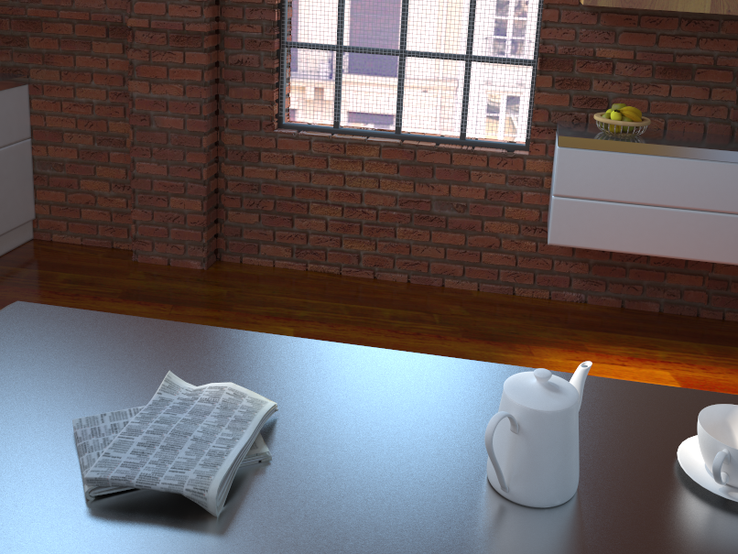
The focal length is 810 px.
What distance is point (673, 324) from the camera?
366 centimetres

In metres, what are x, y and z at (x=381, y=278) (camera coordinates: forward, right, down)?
(4.01, 0.06, 0.01)

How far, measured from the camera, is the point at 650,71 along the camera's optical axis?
11.1 ft

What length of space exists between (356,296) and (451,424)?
2.63 meters

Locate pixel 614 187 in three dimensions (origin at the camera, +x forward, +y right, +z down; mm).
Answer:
(3268, 1014, -365)

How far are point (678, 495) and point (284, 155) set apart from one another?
3050 millimetres

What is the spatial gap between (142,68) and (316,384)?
9.36 ft

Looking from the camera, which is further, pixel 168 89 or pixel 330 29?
pixel 330 29

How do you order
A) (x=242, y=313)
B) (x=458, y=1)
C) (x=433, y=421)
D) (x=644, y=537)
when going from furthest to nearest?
(x=458, y=1)
(x=242, y=313)
(x=433, y=421)
(x=644, y=537)

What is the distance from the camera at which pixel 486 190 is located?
3.75 m

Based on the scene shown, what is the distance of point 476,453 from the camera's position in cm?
114

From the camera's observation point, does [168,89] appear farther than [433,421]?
Yes

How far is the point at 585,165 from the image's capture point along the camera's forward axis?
3.26 meters

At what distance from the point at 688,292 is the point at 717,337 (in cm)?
25

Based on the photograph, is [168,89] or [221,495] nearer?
[221,495]

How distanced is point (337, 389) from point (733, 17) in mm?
2825

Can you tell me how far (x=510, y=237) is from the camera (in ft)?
12.5

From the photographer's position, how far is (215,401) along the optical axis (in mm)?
1168

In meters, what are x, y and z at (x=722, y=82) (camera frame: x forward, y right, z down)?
(3.34, 1.53, -0.83)

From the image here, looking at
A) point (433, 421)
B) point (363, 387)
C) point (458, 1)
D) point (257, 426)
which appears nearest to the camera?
point (257, 426)

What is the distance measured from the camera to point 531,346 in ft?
11.2

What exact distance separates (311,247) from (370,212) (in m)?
0.36

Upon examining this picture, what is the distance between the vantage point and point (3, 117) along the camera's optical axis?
3.88 m
